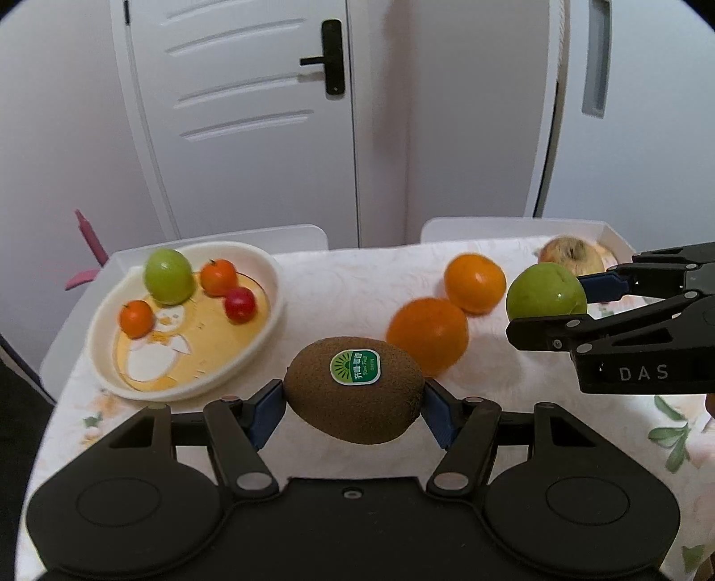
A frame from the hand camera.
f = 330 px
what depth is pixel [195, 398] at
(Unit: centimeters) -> It's 23.4 centimeters away.
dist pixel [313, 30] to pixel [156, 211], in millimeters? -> Estimated: 913 millimeters.
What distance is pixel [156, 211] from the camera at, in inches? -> Looks like 45.4 inches.
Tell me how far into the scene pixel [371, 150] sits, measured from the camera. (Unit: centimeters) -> The depth is 110.3 centimeters.
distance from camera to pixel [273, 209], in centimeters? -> Its depth is about 123.7 centimeters.
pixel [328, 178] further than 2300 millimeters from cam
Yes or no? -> No.
